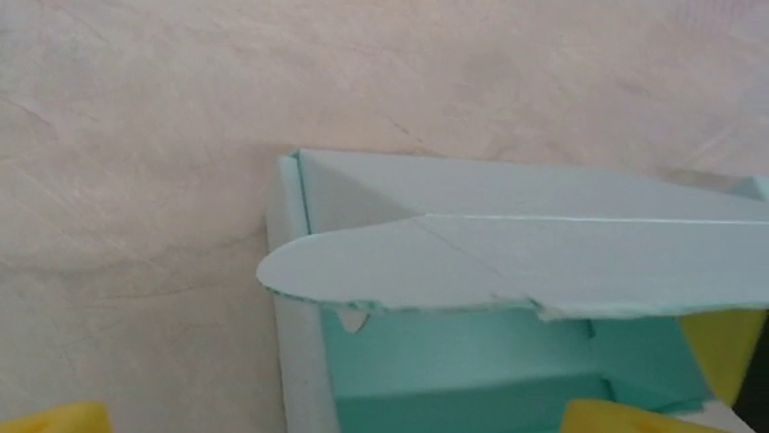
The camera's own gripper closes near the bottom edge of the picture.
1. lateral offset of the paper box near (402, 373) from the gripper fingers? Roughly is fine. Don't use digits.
right: twenty-seven millimetres
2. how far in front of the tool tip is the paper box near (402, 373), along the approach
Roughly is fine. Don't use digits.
ninety-three millimetres
